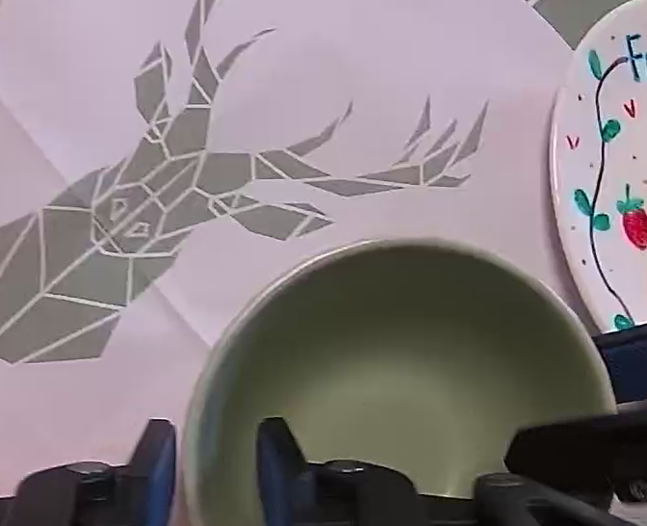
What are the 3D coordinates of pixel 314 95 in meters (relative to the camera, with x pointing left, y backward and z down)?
(0.002, -0.216, -0.051)

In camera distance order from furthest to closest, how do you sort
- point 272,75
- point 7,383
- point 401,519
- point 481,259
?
point 272,75 > point 7,383 > point 481,259 > point 401,519

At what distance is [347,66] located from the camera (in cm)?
22.0

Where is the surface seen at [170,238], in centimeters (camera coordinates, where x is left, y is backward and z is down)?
(4.4, -20.6, -0.7)

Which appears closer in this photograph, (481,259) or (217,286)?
(481,259)

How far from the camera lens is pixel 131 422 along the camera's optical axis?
0.195 m

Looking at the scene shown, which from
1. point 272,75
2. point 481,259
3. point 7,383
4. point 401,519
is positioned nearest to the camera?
point 401,519

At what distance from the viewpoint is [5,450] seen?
18.9 centimetres

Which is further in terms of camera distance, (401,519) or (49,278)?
(49,278)

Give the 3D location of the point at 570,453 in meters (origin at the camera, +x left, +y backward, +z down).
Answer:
(-0.054, -0.144, 0.040)

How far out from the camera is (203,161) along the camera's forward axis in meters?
0.210

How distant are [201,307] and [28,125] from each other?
79mm

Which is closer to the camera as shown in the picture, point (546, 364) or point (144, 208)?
point (546, 364)

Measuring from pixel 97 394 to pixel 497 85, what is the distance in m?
0.156

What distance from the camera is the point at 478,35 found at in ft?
0.745

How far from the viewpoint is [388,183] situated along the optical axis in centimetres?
21.4

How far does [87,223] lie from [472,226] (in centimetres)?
11.5

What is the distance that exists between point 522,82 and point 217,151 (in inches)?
4.00

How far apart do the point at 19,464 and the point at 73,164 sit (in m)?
0.091

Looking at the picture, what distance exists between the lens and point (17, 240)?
201 mm

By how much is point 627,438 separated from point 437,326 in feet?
0.198

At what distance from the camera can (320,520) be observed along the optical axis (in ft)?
0.338

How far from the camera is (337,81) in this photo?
218mm
